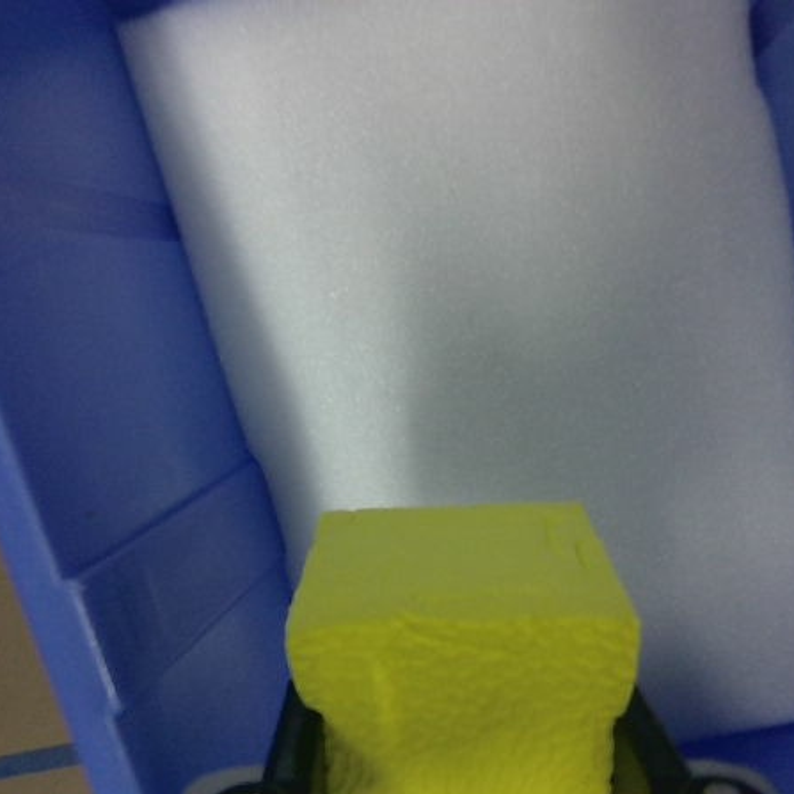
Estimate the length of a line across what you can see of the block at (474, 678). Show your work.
True size ≈ 6.0 cm
Edge pixels: (293, 678), (635, 678)
Apparent size = 635 - 293 = 342 px
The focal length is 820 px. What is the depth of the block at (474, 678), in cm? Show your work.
Distance = focal length · true size / apparent size = 820 · 6.0 / 342 = 14.4 cm
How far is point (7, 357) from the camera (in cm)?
16.1
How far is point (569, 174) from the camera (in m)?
0.234
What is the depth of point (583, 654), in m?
0.142
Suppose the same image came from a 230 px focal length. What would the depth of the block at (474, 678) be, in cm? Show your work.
Distance = focal length · true size / apparent size = 230 · 6.0 / 342 = 4.0 cm
